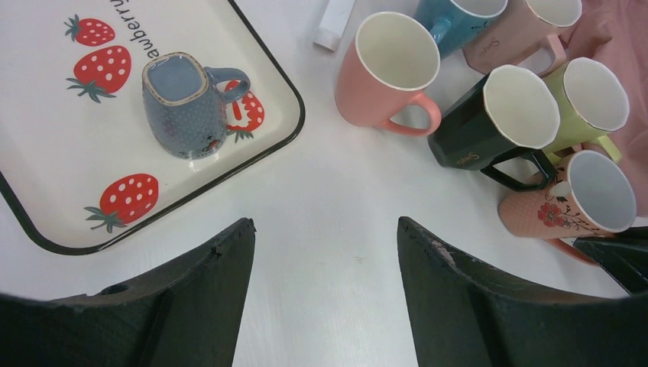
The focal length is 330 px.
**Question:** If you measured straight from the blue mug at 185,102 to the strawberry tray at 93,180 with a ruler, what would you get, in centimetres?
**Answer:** 12.8 centimetres

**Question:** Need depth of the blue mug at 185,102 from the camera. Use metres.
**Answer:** 0.242 metres

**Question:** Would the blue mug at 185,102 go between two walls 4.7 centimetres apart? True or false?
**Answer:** false

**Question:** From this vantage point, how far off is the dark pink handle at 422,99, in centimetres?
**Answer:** 29.9 centimetres

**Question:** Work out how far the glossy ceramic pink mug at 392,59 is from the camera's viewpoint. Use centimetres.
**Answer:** 33.4 centimetres

